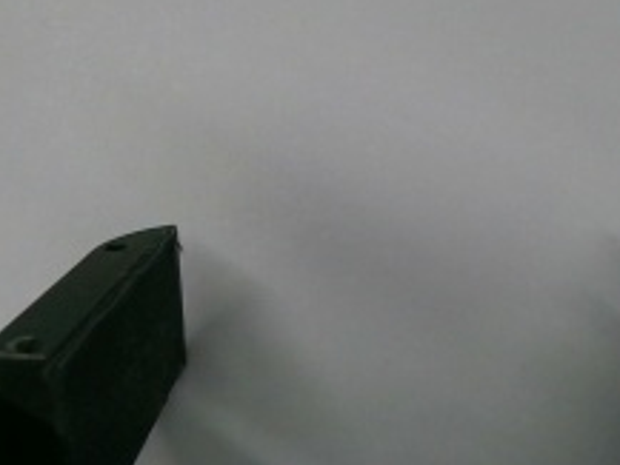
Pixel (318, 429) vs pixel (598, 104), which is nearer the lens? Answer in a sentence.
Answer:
The closer one is pixel (318, 429).
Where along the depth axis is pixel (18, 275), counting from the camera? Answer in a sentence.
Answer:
Pixel (18, 275) sits about 0.114 metres away.
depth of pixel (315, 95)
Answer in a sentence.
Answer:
The depth is 0.128 metres.
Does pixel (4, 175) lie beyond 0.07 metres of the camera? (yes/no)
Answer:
yes
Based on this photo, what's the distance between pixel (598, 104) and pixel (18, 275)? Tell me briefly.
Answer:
About 0.116 metres apart.
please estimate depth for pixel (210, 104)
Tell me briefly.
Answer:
0.129 metres, roughly.
